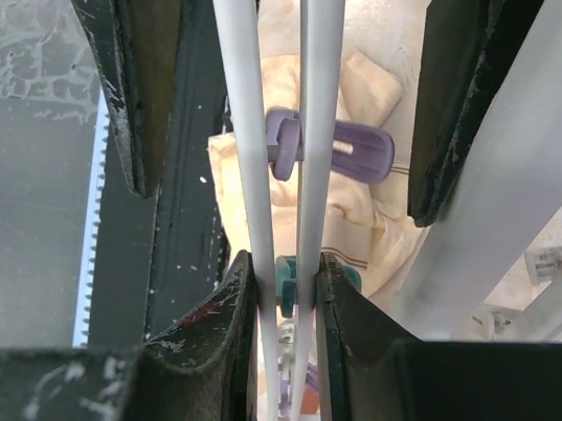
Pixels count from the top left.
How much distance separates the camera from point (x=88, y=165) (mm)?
416 mm

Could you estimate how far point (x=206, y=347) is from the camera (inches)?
3.0 in

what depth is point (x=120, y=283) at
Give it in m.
0.413 m

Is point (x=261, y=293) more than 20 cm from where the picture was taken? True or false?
False

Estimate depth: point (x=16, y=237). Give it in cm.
42.8 cm

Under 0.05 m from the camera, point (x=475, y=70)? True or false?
False

